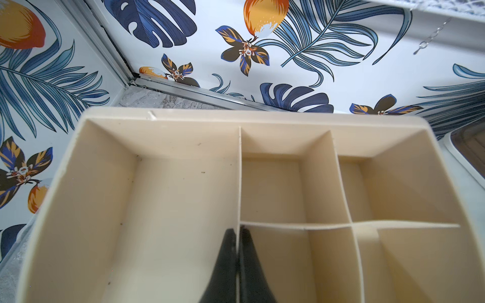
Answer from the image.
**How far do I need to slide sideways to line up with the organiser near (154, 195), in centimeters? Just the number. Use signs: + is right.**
-6.6

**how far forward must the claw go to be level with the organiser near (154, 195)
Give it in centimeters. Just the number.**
3.9

